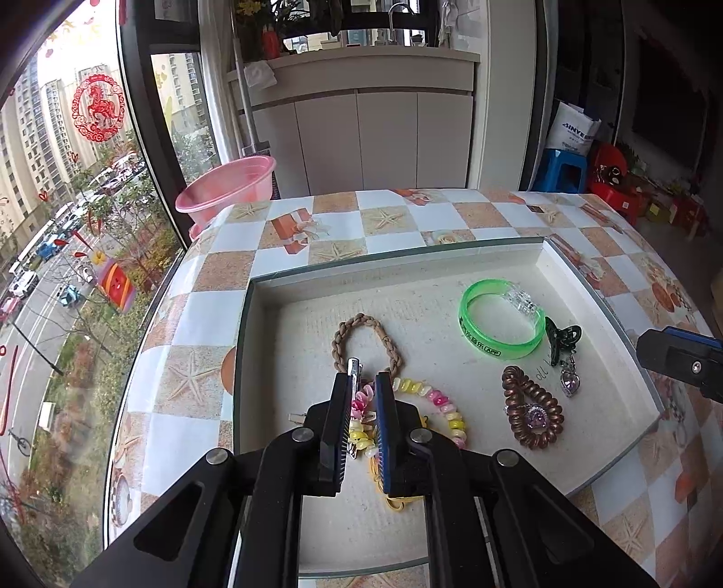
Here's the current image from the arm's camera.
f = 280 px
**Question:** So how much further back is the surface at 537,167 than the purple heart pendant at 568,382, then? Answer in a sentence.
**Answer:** The additional distance from the camera to the surface at 537,167, beyond the purple heart pendant at 568,382, is 39 in.

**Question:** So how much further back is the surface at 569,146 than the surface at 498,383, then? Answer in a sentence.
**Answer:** The additional distance from the camera to the surface at 569,146, beyond the surface at 498,383, is 34 in.

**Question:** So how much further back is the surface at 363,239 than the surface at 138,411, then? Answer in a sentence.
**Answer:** The additional distance from the camera to the surface at 363,239, beyond the surface at 138,411, is 5 in.

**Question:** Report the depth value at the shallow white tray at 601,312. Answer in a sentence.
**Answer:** In camera coordinates, the shallow white tray at 601,312 has a depth of 7 in.

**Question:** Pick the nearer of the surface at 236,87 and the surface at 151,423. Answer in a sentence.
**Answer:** Looking at the surface at 236,87 and the surface at 151,423, what sits nearer the lens is the surface at 151,423.

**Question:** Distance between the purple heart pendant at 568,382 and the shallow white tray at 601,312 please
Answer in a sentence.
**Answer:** The purple heart pendant at 568,382 and the shallow white tray at 601,312 sit about 3 in from each other.

